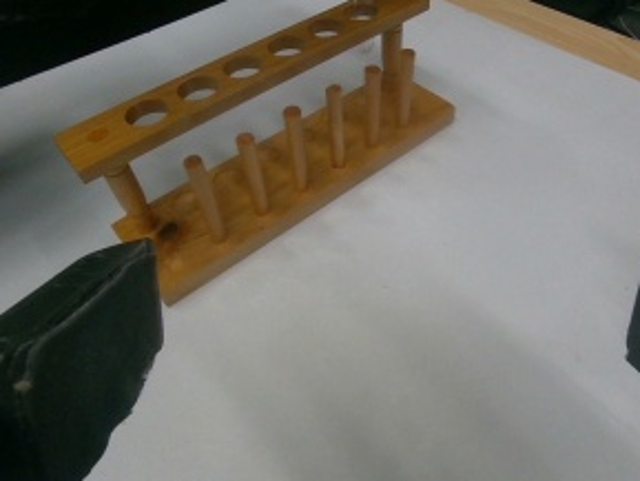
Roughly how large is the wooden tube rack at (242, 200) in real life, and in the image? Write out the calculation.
Physical size ≈ 21.3 cm
Opposite edges: (127, 211), (399, 36)
Apparent size = √((399 - 127)² + (211 - 36)²) = 323 px
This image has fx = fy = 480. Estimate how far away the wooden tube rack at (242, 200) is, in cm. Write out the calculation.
Depth = focal length · physical size / apparent size = 480 · 21.3 / 323 = 31.7 cm
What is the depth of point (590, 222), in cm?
29.5
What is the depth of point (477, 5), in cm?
52.1
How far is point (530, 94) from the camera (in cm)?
38.2
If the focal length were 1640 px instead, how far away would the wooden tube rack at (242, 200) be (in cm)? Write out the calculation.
Depth = focal length · physical size / apparent size = 1640 · 21.3 / 323 = 108.1 cm
